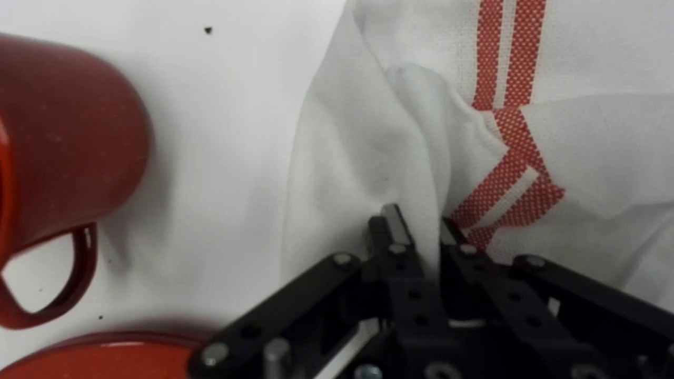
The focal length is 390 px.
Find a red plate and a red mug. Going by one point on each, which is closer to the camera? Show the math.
Red plate: at (113, 356), depth ≈ 17.4 cm
Red mug: at (73, 119), depth ≈ 13.4 cm
Comparison: 13.4 < 17.4
Closer: red mug
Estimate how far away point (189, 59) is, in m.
0.17
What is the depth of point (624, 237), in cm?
16.7
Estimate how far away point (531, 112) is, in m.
0.16
